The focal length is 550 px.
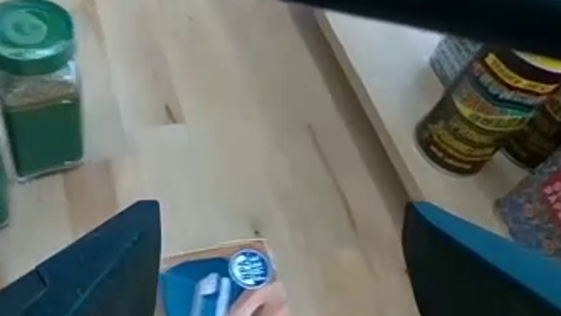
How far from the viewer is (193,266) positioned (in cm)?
25.4

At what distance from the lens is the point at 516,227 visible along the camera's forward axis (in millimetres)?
326

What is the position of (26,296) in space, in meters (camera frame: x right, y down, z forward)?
(-0.031, 0.017, 0.065)

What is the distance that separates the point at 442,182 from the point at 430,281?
260 mm

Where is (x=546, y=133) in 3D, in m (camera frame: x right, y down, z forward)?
(0.161, -0.015, 0.343)

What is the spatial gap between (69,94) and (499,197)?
26.1 cm

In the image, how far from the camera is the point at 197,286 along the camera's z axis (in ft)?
0.81

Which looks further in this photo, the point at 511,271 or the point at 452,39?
the point at 452,39

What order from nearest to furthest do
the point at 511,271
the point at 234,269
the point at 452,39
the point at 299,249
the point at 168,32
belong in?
the point at 511,271 < the point at 234,269 < the point at 299,249 < the point at 452,39 < the point at 168,32

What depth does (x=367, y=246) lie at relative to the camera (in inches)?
14.04

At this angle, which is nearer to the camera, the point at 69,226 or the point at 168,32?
the point at 69,226

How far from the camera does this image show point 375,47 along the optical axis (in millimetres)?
408

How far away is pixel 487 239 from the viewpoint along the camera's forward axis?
0.09m

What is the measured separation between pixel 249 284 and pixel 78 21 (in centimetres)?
26.4

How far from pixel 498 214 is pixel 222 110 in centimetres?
19.1

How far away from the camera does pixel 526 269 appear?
7.8 cm

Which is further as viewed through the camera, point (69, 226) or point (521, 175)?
point (521, 175)

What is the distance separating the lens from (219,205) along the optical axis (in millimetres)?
344

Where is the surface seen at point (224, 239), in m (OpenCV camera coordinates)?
(-0.035, 0.049, 0.332)

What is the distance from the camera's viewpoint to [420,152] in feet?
1.16

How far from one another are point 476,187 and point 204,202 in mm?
169

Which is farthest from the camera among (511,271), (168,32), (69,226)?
(168,32)

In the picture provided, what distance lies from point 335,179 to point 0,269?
217 millimetres
